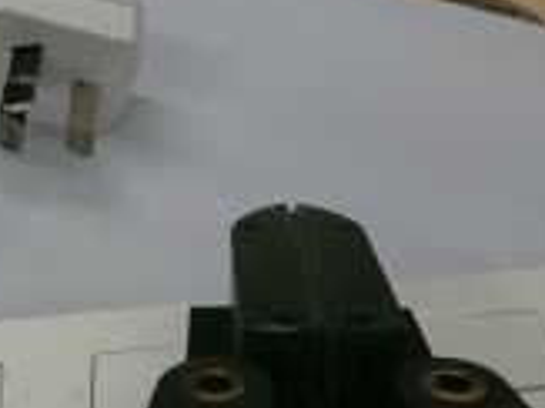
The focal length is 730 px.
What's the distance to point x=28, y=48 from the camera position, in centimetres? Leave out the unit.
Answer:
15.5
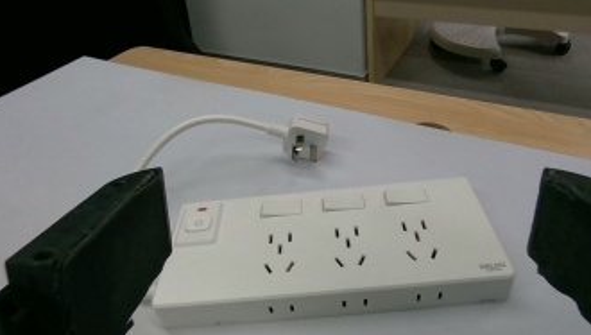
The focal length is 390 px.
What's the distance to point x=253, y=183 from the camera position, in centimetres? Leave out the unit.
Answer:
34.4
